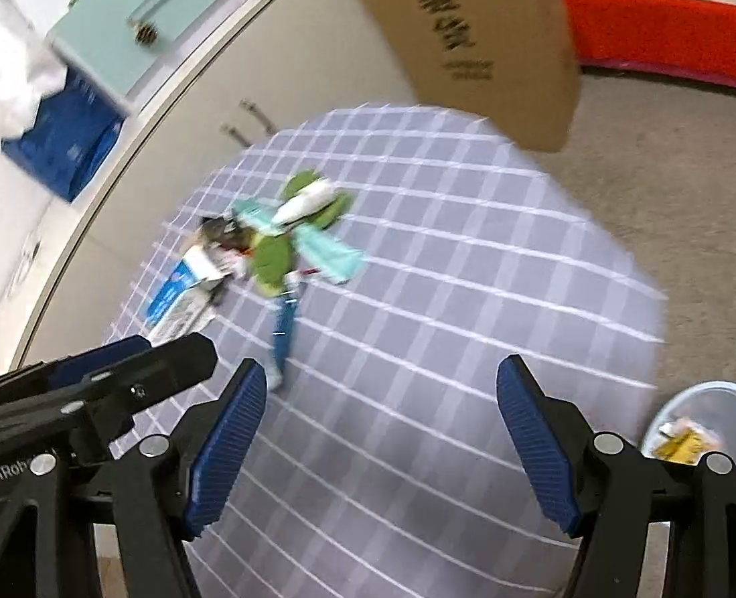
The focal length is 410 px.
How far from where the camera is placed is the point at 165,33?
675 mm

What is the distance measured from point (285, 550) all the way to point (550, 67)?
110.9 centimetres

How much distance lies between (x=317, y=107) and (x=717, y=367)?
1.14 m

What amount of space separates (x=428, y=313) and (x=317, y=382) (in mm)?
98

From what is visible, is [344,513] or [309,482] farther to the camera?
[309,482]

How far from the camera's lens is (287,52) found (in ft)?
2.69

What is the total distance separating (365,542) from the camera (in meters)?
0.23

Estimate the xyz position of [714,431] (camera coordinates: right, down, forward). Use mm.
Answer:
(666, 284, 562)

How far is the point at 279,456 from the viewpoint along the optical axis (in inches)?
11.52

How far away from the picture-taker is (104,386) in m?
0.10

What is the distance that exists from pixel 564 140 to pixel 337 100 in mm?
684

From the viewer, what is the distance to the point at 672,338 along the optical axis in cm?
74.6

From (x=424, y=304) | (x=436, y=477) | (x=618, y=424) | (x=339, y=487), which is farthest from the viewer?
(x=424, y=304)

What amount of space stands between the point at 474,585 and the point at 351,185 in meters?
0.34

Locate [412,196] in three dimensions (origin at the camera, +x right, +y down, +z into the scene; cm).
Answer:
(3.7, -8.6, 33.7)

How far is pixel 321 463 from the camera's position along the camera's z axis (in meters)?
0.27

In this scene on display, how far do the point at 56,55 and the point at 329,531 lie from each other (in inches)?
36.26

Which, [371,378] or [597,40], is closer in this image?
[371,378]

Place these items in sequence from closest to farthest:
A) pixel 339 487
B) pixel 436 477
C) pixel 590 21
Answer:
1. pixel 436 477
2. pixel 339 487
3. pixel 590 21

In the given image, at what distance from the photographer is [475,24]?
0.82 metres

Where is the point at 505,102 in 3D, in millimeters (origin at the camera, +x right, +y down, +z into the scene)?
(387, -547, 1022)

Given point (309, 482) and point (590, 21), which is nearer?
point (309, 482)

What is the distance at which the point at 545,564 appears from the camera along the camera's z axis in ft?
0.59
